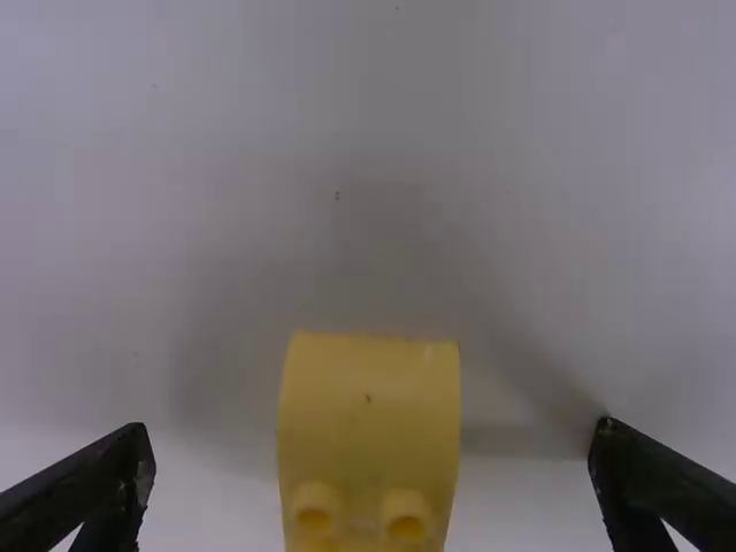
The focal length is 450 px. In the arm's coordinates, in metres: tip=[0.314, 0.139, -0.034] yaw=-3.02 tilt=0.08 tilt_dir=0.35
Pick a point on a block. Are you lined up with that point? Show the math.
Block: at (368, 427)
Where the gripper would land: (372, 446)
Gap right in the picture ≈ 0.001 m
Gap up in the picture ≈ 0.017 m
Picture right, in the arm's axes = (cos(yaw), sin(yaw)) = (cos(-3.02), sin(-3.02)) = (-0.993, -0.121)
Picture up, in the arm's axes = (-sin(yaw), cos(yaw)) = (0.121, -0.993)
Move = gap right × picture right + gap up × picture up = 0.001 × (-0.993, -0.121) + 0.017 × (0.121, -0.993) = (0.001, -0.017) m
Goal = tip + move = (0.314, 0.139) + (0.001, -0.017) = (0.315, 0.122) m
Distance to move = √(0.001² + (-0.017)²) = 0.017 m
Lined up (within 0.02 m)? 0.017 < 0.02, so yes
